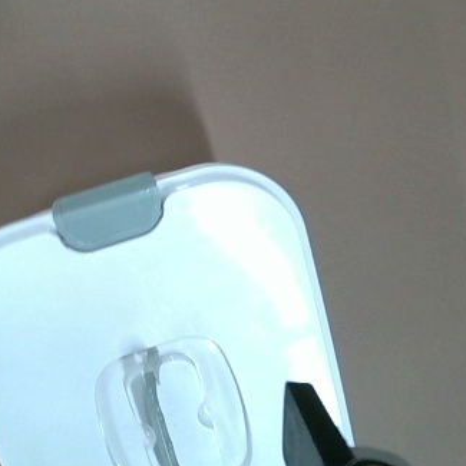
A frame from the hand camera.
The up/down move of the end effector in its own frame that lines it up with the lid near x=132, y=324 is 34 mm down.
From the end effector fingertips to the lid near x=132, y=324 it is 193 mm.
